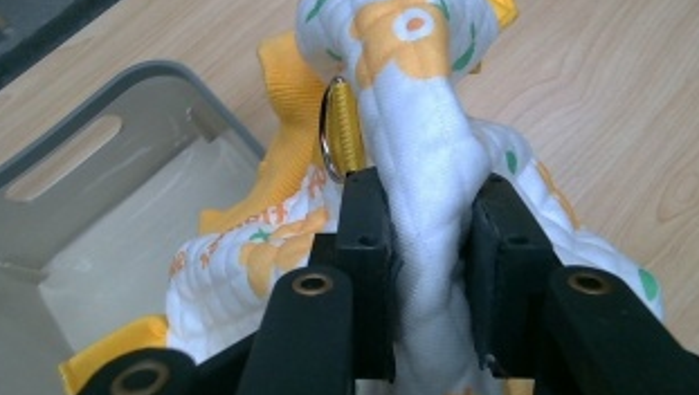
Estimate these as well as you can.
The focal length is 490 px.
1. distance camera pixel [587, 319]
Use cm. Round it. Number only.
6
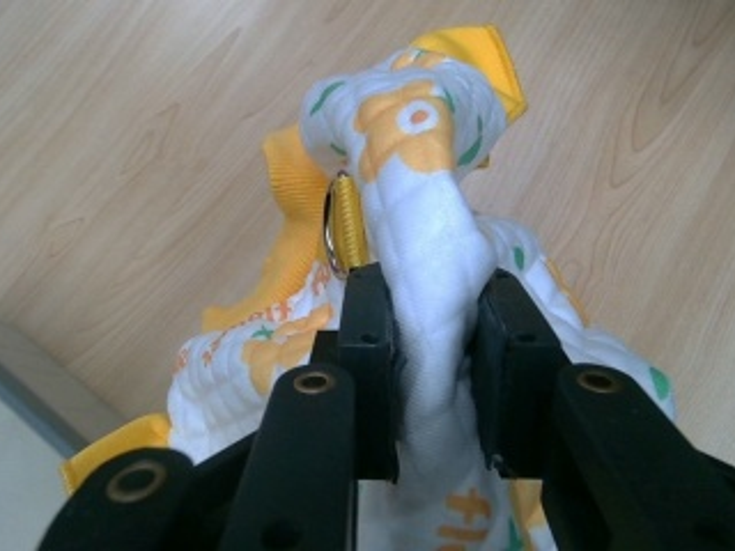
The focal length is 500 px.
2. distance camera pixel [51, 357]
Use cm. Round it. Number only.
30
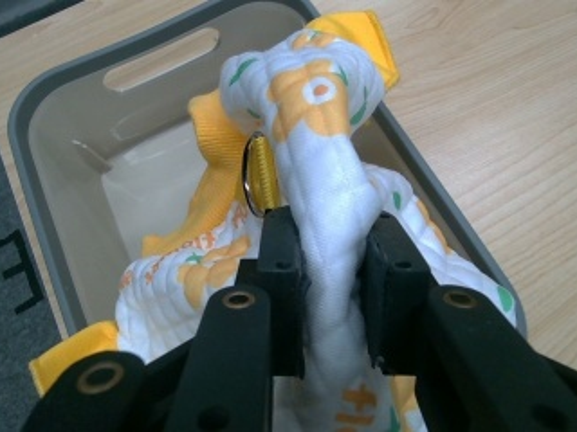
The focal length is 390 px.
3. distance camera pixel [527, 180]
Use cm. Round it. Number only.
29
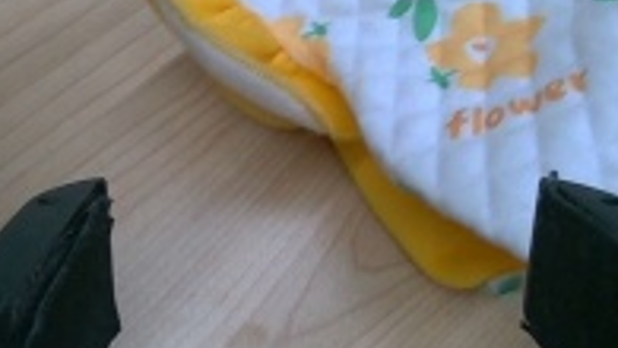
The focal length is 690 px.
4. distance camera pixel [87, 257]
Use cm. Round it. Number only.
9
